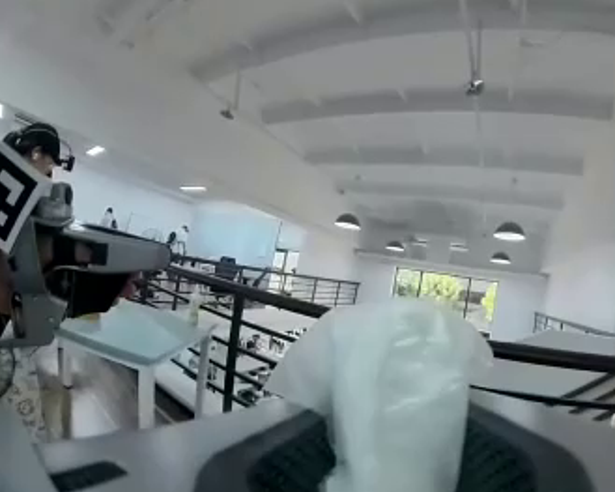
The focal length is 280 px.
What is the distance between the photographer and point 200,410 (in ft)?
5.666

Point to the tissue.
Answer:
(391, 401)

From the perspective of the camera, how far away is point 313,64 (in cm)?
326.6

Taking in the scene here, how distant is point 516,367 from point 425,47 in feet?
10.620

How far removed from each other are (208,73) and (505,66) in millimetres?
3813

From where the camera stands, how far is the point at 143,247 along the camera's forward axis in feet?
0.911

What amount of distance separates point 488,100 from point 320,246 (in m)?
4.784

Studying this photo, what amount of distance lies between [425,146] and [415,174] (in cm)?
96.2

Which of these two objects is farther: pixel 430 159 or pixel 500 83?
pixel 430 159

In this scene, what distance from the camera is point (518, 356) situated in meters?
0.919

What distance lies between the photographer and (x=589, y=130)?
230.2 cm

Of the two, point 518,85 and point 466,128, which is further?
point 466,128

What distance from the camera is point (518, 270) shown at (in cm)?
530.7

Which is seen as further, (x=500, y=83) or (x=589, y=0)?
(x=500, y=83)

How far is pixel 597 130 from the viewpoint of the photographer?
2.224 meters

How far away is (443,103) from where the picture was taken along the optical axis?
3.099 metres

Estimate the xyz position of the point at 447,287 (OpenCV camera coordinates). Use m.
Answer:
(3.415, 1.070, 6.373)

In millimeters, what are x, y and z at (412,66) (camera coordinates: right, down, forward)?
(1074, -2089, 2750)
